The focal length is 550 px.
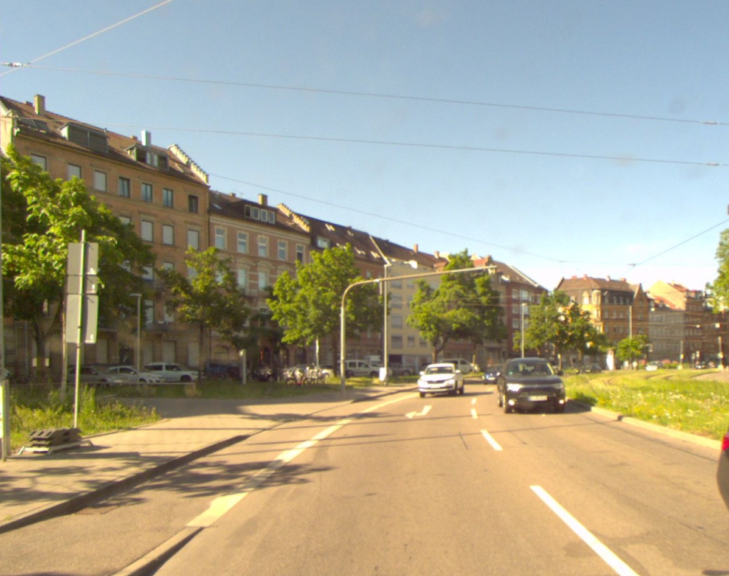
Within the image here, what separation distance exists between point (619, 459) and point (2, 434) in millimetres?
9975

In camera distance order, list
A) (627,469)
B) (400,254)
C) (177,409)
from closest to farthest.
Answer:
(627,469) < (177,409) < (400,254)

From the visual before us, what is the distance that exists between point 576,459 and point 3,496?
827 centimetres

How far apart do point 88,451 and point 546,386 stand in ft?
38.5

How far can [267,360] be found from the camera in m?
58.7

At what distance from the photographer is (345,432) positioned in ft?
45.1

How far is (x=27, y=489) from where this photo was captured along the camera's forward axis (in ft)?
24.2

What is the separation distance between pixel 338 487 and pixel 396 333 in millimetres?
68001

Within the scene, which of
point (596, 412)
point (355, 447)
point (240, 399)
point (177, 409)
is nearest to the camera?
point (355, 447)

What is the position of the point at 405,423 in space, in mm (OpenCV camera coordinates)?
(1207, 3869, 15342)

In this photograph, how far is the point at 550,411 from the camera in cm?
1716

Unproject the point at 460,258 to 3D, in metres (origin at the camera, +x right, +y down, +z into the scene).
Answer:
(10.03, -2.77, 56.98)

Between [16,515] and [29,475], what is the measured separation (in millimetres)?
2344

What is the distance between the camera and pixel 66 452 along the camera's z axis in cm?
974

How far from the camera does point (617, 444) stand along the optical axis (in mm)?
9921

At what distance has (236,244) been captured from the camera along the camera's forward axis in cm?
5704

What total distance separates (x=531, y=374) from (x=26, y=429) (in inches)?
567

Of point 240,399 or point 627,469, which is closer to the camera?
point 627,469

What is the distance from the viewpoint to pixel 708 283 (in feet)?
177

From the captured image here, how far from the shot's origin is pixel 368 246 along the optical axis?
75057mm

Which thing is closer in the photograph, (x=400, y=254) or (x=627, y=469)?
(x=627, y=469)

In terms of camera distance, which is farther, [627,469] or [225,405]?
[225,405]

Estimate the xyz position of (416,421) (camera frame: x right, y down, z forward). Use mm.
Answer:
(1547, 3884, 15609)
